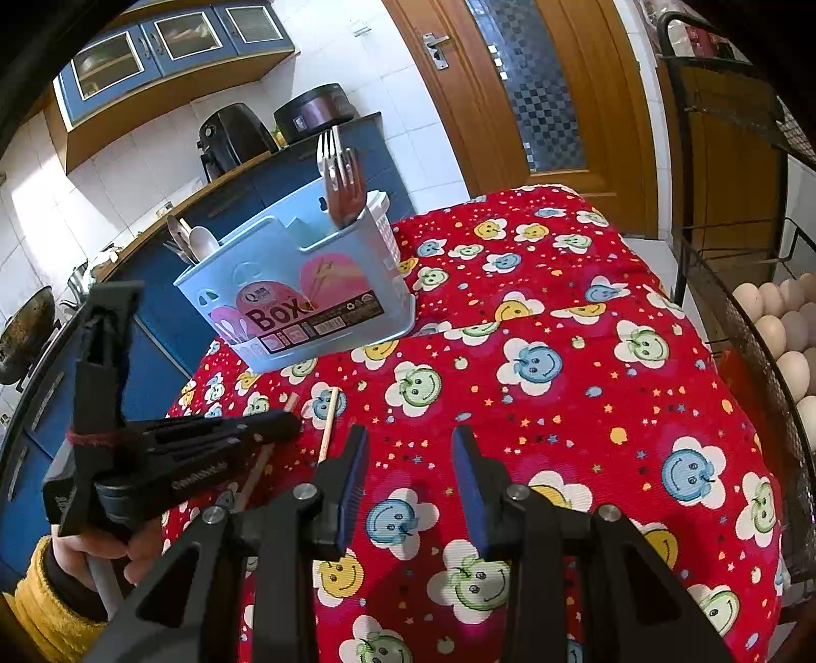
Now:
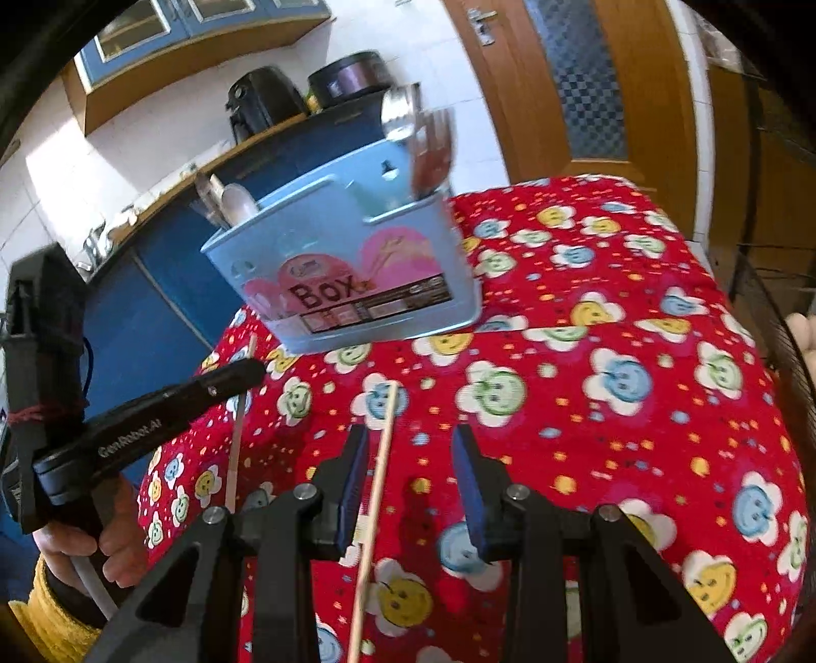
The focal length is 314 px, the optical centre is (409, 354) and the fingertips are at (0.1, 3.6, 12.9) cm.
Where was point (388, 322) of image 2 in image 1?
[332, 337]
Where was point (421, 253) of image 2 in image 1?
[351, 274]
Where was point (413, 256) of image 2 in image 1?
[345, 278]
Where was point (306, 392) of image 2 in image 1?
[265, 403]
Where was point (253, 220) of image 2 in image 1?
[213, 256]
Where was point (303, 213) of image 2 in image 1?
[252, 248]
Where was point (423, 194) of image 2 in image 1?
[344, 224]
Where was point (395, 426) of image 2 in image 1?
[335, 425]
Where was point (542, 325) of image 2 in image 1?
[463, 325]
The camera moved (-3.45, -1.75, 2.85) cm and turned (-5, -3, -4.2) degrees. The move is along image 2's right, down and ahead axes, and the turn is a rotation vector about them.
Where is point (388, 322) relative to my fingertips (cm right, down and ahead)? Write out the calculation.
In image 1: (332, 337)
Lens distortion: small
With the camera's turn undone = (332, 337) rotated by (5, 3, 4.2) degrees = (351, 305)
Shift in x = 351 − 388 = -37 px
Pixels from centre = 351 − 409 = -58 px
Depth = (focal length × move right − pixels from centre × move ahead) / shift = (314 × (-3.45) − (-58) × 2.85) / (-37) = (-1083.3 − (-165.3)) / (-37) = -918 / (-37) = 24.8 cm
Right of the camera = (x − centre x) × depth / focal length = (388 − 409) × 24.8 / 314 = -1.7 cm
Down from the camera = (y − centre y) × depth / focal length = (322 − 354) × 24.8 / 314 = -2.5 cm
From the fingertips = (right, down, depth) − fingertips = (-1.7, -2.5, 24.8) − (0.1, 3.6, 12.9) = (-1.8, -6.1, 11.9) cm
Between the fingers? no
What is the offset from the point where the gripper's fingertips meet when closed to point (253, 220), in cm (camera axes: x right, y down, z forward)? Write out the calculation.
In image 1: (213, 256)
Lens distortion: too large to triangulate
Depth ≈ 17.4 cm
Right of the camera ≈ -10.2 cm
Down from the camera ≈ -8.8 cm
From the fingertips = (right, down, depth) − fingertips = (-10.2, -8.8, 17.4) − (0.1, 3.6, 12.9) = (-10.3, -12.4, 4.5) cm
Between the fingers? no
